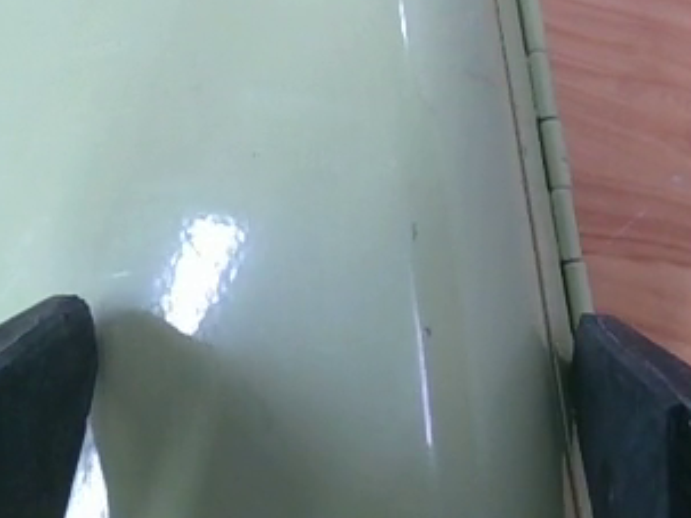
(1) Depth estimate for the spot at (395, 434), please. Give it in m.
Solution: The spot at (395, 434) sits 0.146 m from the camera.
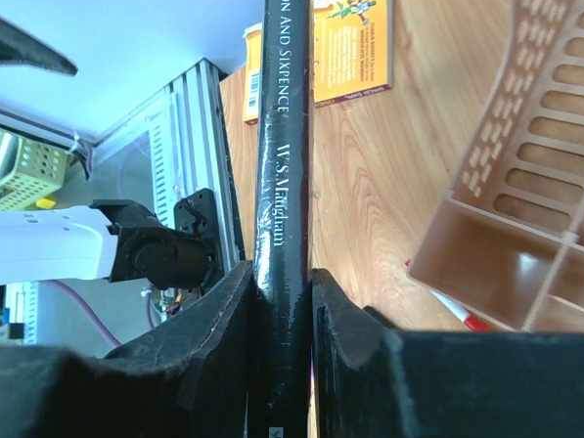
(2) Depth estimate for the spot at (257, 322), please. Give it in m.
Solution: The spot at (257, 322) sits 0.117 m from the camera.
